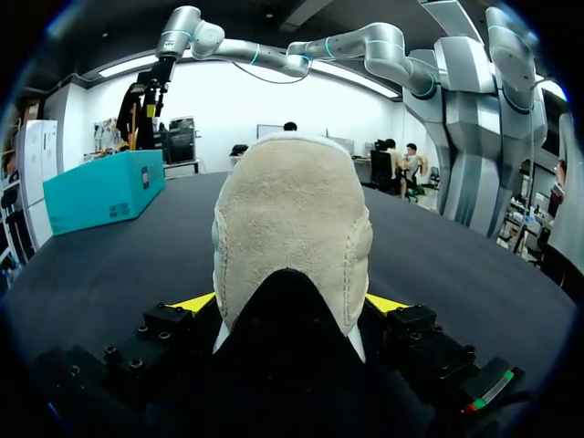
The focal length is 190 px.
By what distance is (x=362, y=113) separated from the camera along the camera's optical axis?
3515 mm

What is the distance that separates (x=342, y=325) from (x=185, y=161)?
2790 millimetres

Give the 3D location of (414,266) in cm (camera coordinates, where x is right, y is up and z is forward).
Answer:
(14.6, -5.1, 18.9)

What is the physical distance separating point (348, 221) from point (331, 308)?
0.119ft

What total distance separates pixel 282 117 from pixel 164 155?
1998 millimetres

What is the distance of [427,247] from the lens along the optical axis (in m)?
0.23

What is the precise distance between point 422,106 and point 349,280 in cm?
78.1

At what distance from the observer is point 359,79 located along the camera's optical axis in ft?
9.45

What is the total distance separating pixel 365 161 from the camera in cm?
352.9

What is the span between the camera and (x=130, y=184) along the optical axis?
277 millimetres

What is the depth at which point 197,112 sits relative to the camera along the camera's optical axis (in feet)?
7.76

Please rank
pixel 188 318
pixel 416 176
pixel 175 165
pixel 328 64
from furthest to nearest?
pixel 416 176
pixel 328 64
pixel 175 165
pixel 188 318

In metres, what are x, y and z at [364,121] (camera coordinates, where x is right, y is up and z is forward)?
(1.635, 2.249, 3.618)

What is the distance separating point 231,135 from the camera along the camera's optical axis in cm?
274.1

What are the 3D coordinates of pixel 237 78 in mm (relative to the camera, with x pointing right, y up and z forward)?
(-851, 2347, 2375)

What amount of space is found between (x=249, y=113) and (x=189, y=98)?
104.2 centimetres

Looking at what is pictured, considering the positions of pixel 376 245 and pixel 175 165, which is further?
pixel 175 165

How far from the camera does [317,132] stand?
130.80 inches

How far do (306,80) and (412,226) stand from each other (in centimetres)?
361.0

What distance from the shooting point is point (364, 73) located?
273.4cm

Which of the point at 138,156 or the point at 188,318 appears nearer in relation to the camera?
the point at 188,318

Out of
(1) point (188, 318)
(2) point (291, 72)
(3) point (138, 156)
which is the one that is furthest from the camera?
(2) point (291, 72)

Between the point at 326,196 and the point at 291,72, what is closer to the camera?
the point at 326,196
